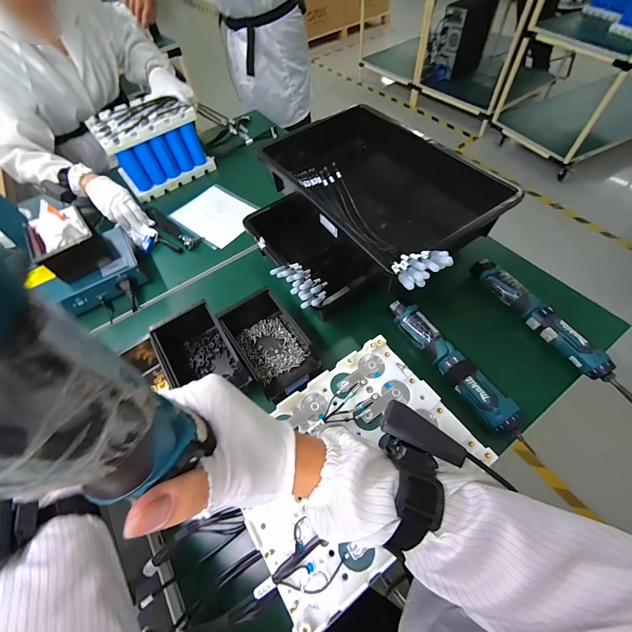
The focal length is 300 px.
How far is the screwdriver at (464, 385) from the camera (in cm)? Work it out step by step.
Edges: (389, 307), (536, 455)
Actual size across the line of sight ~ 34.3 cm
Size in pixels = sqrt((536 - 389)**2 + (455 - 307)**2) = 209 px
Distance = focal length * actual size / size in pixels = 300 * 34.3 / 209 = 49.2 cm
